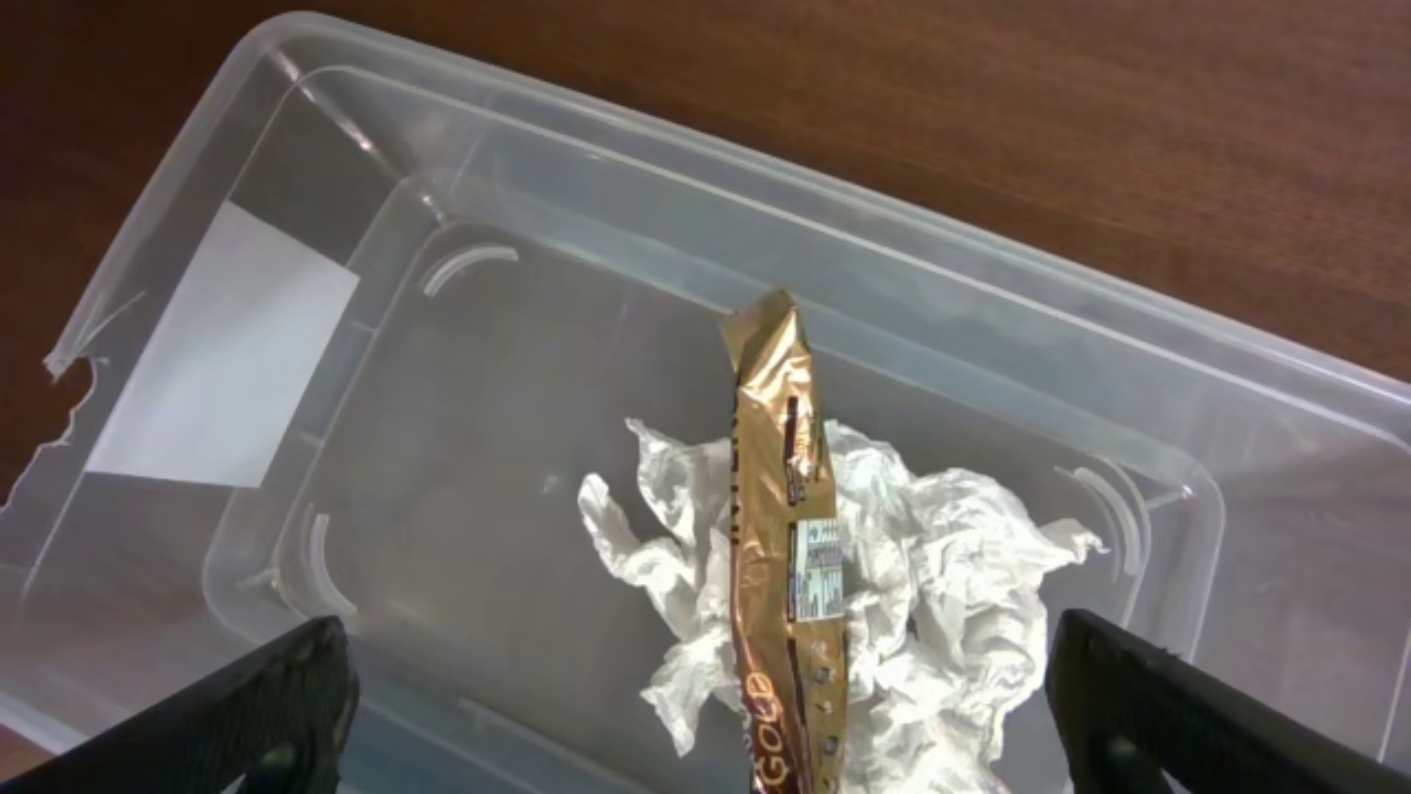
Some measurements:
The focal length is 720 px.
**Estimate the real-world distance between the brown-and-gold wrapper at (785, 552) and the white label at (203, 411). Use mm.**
about 181 millimeters

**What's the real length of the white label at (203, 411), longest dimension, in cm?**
about 8.1 centimeters

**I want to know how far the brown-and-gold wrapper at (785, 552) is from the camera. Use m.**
about 0.210 meters

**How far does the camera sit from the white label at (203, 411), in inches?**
about 8.5 inches

